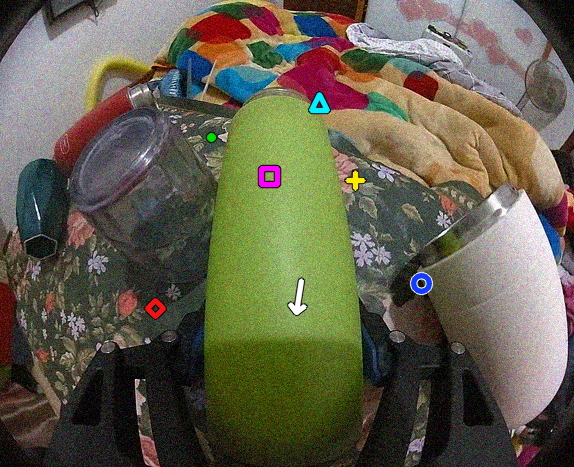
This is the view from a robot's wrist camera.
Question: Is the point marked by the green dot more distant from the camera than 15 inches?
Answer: no

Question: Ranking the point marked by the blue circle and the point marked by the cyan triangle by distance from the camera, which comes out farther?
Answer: Farther: the point marked by the cyan triangle

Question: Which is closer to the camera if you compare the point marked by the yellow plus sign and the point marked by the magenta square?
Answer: The point marked by the magenta square is the nearer one.

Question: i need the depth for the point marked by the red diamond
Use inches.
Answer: Depth: 4.9 inches.

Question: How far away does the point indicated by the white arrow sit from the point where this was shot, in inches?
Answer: It's roughly 2.6 inches from the lens.

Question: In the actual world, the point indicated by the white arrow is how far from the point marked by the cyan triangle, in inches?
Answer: I get 13.9 inches.

